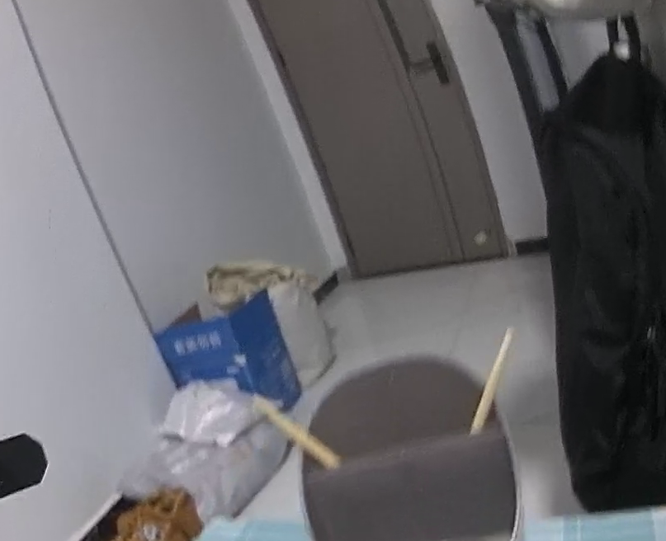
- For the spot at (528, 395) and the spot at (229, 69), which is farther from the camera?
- the spot at (229, 69)
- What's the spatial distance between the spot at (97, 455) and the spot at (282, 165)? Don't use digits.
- one hundred seventy-one centimetres
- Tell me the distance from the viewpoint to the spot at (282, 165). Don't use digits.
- two hundred forty-nine centimetres
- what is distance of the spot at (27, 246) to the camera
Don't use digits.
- one hundred twelve centimetres
